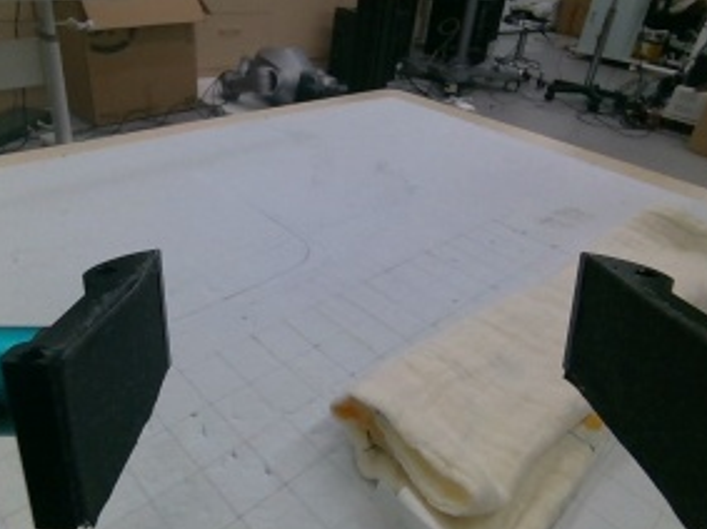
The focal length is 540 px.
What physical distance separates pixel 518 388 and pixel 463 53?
142.83 inches

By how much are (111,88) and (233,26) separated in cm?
91.4

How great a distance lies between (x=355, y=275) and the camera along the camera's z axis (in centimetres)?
31.5

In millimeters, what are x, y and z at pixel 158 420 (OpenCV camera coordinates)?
(-77, 61, 209)

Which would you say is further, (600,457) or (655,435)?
(600,457)

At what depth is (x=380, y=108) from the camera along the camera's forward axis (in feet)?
2.027

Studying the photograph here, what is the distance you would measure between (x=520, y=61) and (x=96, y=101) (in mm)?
2750

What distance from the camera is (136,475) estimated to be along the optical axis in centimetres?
18.7

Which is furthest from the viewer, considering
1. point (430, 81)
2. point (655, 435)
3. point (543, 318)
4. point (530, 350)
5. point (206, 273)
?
point (430, 81)

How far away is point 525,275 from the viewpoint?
338mm

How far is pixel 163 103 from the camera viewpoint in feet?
7.966

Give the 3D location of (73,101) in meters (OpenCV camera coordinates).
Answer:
(-1.218, -0.713, 2.261)

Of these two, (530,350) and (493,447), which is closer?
(493,447)

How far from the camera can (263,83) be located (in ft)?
8.325

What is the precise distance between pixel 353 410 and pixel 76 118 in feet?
8.259

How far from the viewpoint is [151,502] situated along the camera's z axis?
17.9 centimetres

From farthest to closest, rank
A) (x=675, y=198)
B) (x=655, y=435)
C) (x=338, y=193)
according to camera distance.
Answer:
(x=675, y=198)
(x=338, y=193)
(x=655, y=435)

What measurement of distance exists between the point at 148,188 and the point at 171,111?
2.308m

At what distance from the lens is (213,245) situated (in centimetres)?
32.4

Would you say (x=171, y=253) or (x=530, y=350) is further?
(x=171, y=253)

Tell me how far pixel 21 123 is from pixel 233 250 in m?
2.165

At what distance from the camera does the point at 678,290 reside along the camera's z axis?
0.318 m

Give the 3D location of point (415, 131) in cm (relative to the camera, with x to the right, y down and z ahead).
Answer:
(6.3, -13.7, 55.9)
